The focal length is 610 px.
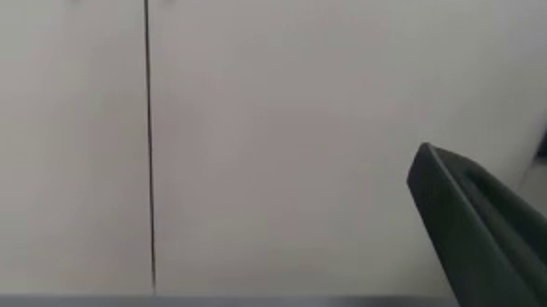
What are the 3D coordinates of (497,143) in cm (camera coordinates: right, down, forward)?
(22.4, -0.9, 69.7)

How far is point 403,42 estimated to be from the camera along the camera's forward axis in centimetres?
60.1

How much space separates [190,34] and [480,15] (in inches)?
10.10

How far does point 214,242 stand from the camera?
0.743m

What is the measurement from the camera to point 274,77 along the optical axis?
1.980 feet

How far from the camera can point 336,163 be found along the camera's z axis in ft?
2.251

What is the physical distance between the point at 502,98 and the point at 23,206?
51.7cm

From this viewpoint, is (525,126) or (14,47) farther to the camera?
(525,126)

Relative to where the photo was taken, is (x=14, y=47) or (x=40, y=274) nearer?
(x=14, y=47)

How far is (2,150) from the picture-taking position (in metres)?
0.609

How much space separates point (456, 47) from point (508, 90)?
0.082 meters

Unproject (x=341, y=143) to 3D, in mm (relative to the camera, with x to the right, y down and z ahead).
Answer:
(66, -10, 668)

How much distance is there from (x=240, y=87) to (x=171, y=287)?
319 mm

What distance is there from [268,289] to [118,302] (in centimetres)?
23.9

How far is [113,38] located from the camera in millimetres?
550

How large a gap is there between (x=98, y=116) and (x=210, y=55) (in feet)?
0.427

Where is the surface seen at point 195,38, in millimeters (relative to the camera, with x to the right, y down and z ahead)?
(-73, -105, 563)

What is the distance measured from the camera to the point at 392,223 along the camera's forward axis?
75.9 centimetres

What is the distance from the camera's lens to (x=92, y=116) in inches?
23.61

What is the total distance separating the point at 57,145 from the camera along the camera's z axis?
24.21 inches
